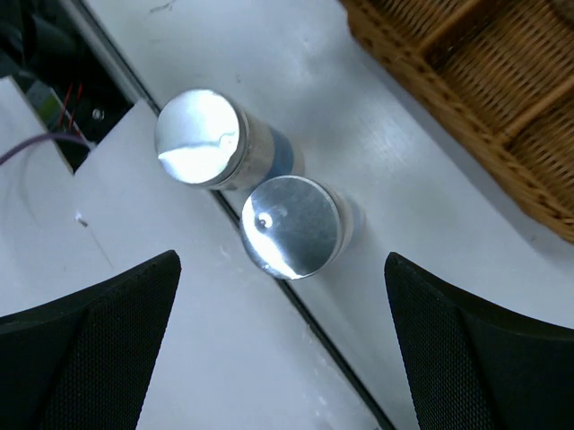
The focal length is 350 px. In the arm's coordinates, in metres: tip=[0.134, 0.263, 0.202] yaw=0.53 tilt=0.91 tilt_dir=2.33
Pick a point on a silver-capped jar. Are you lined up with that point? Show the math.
Silver-capped jar: at (212, 145)
Where the gripper would land, going straight down: (305, 248)
Offset right in the picture ≈ -0.054 m
Offset up in the picture ≈ 0.057 m
Picture right, in the arm's axes = (cos(yaw), sin(yaw)) = (cos(0.53), sin(0.53)) = (0.863, 0.506)
Picture up, in the arm's axes = (-sin(yaw), cos(yaw)) = (-0.506, 0.863)
Move = offset right · picture right + offset up · picture up = -0.054 · (0.863, 0.506) + 0.057 · (-0.506, 0.863) = (-0.075, 0.022) m
Target = tip + move = (0.134, 0.263) + (-0.075, 0.022) = (0.059, 0.285) m
Length of the move = √((-0.075)² + 0.022²) = 0.078 m
Lined up (within 0.02 m)? 0.078 ≥ 0.02, so no
